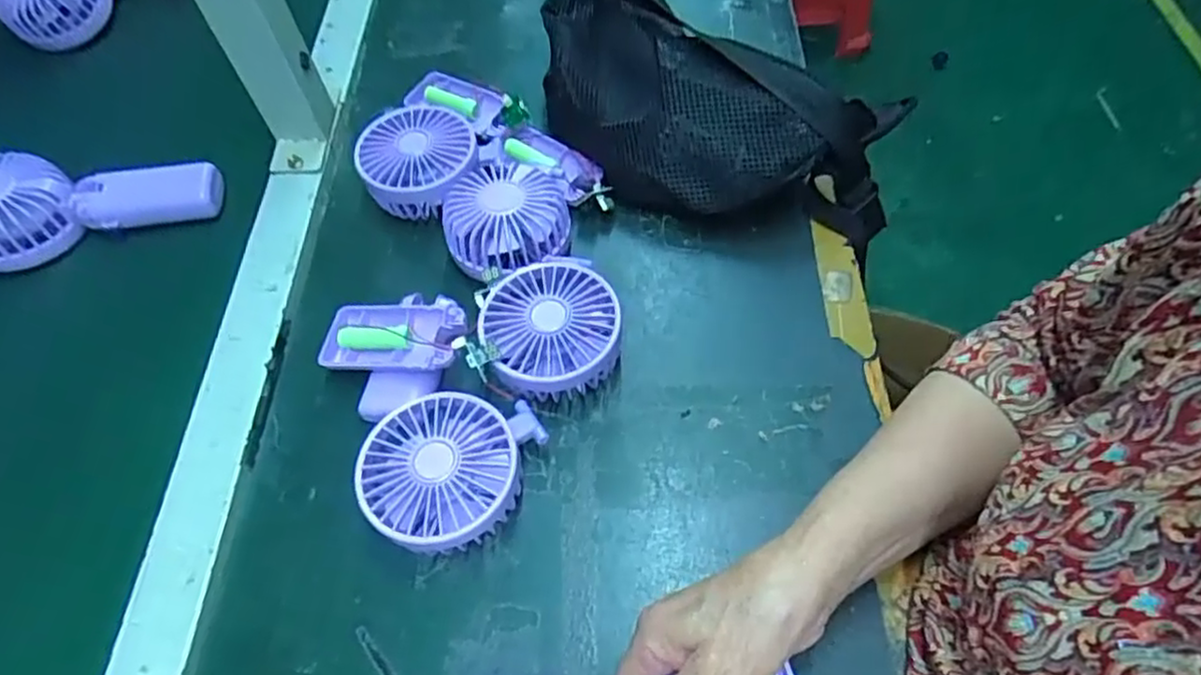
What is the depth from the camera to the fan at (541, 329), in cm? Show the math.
Edge pixels: (476, 329), (622, 329)
True size across the view ~ 9.2 cm
Apparent size = 622 - 476 = 146 px
Focal length ~ 680 px
Depth = focal length * true size / apparent size = 680 * 9.2 / 146 = 42.8 cm
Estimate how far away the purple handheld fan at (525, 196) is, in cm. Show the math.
Edge pixels: (443, 228), (602, 172)
True size across the view ~ 12.1 cm
Apparent size = sqrt((602 - 443)**2 + (228 - 172)**2) = 169 px
Depth = focal length * true size / apparent size = 680 * 12.1 / 169 = 48.7 cm
